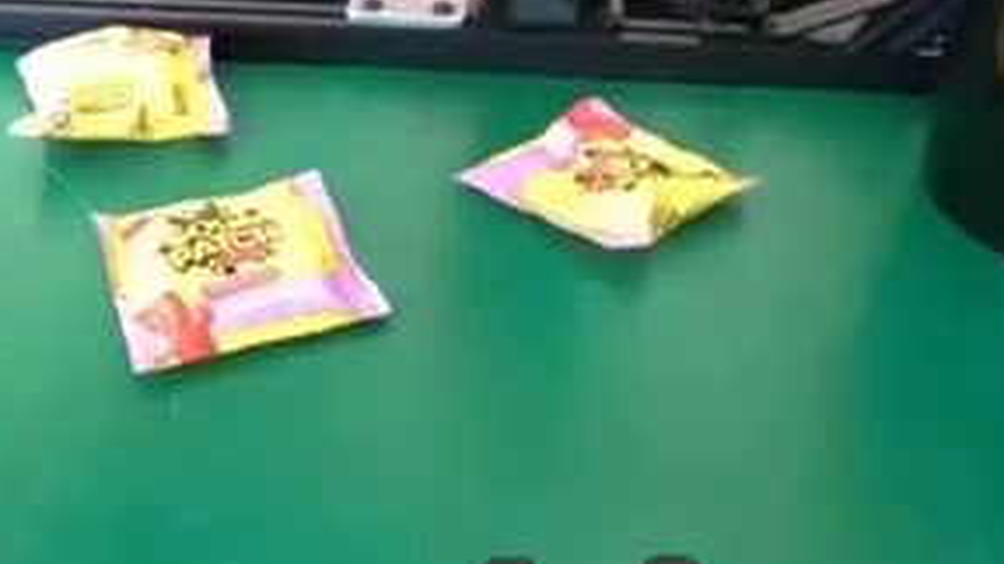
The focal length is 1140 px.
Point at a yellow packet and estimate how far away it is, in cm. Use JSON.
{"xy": [120, 85], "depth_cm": 43.3}
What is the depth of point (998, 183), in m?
0.385
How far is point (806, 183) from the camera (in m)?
0.425
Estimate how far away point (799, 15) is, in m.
0.475
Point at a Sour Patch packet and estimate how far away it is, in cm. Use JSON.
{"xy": [236, 278], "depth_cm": 36.9}
